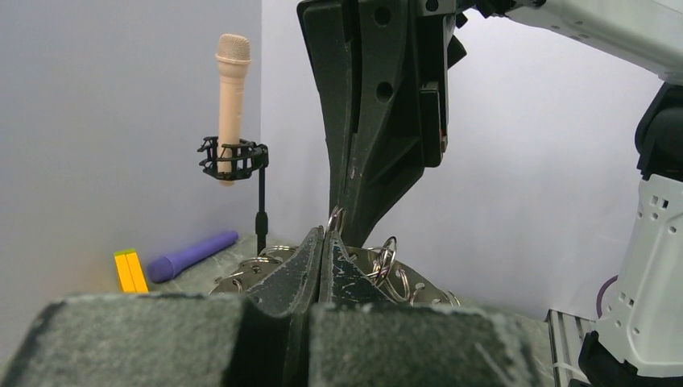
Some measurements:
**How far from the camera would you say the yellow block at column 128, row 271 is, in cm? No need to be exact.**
approx. 56 cm

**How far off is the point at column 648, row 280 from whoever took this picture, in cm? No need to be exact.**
approx. 32 cm

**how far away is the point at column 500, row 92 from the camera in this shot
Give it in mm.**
approx. 624 mm

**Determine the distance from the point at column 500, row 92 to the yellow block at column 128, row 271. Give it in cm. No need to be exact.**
approx. 71 cm

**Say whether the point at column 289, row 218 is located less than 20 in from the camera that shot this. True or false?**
false

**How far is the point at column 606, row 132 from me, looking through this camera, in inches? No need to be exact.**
approx. 22 in

